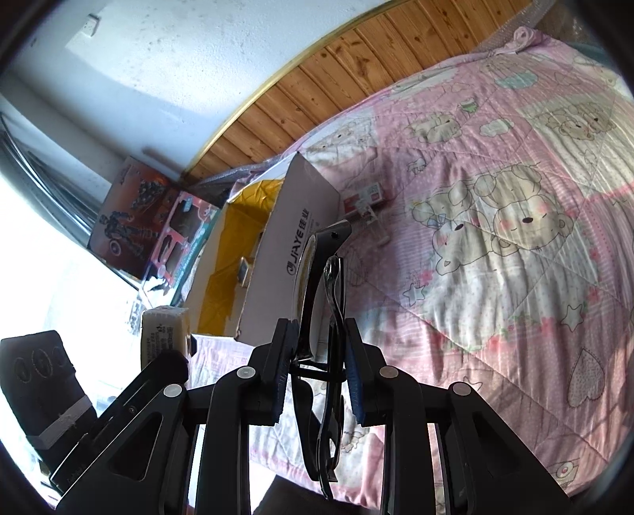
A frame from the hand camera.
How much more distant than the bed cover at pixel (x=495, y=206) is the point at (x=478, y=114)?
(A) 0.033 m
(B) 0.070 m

B

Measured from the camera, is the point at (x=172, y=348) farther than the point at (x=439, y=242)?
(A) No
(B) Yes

A

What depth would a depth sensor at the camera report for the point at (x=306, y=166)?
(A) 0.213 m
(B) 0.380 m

B

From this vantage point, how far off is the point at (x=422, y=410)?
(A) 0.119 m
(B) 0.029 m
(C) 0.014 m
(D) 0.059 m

D

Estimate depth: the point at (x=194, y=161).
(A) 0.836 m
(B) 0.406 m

A

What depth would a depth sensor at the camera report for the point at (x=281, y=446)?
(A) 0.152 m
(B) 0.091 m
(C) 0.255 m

C

